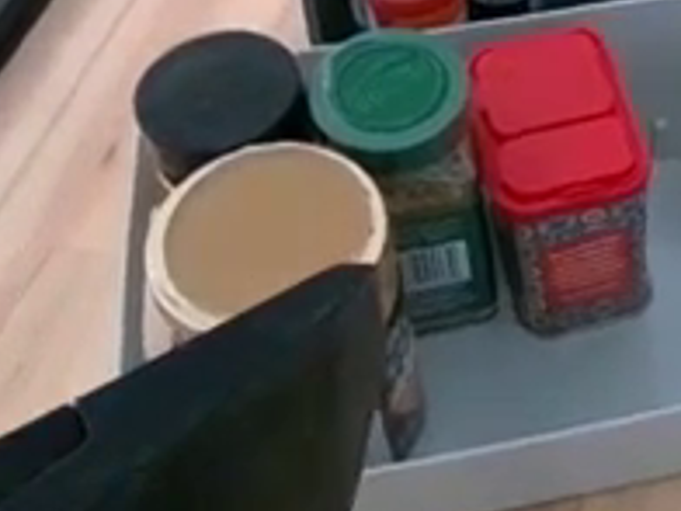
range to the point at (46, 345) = 42.3 centimetres
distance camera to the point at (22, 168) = 47.1 centimetres
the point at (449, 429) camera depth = 37.3 centimetres
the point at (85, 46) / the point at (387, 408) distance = 24.8 centimetres
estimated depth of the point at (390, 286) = 28.7 centimetres
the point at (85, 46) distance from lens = 50.6 centimetres
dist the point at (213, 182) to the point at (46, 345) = 14.6 centimetres
